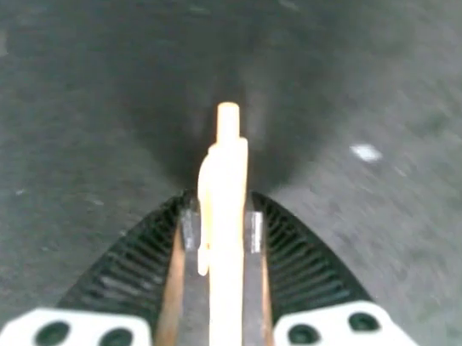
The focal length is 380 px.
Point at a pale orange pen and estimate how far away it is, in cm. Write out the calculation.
Location: (225, 190)
Edge pixels: (201, 226), (244, 227)
Apparent size = √((244 - 201)² + (227 - 226)²) = 43 px
Physical size ≈ 1.4 cm
Depth = focal length · physical size / apparent size = 380 · 1.4 / 43 = 12.4 cm
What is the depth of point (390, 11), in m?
0.123
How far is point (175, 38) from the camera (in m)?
0.127
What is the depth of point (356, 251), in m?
0.156
